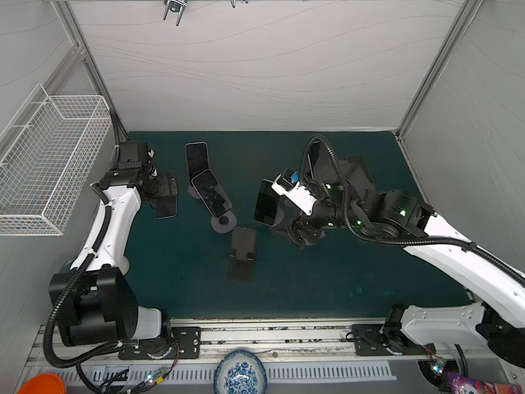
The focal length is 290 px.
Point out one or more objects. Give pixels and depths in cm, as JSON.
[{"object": "black stand", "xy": [242, 271], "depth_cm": 87.1}, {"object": "aluminium base rail", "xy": [411, 338], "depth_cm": 62.9}, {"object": "white phone", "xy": [323, 173], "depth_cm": 51.3}, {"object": "purple round stand", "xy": [226, 223], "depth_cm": 97.5}, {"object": "white wire basket", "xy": [29, 181], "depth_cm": 69.2}]
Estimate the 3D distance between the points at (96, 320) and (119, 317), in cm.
3.3
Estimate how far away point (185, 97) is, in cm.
112.4
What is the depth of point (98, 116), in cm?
74.6
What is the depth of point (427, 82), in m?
1.065
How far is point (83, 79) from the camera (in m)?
1.001
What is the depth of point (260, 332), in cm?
77.9
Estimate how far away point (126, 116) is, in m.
1.200
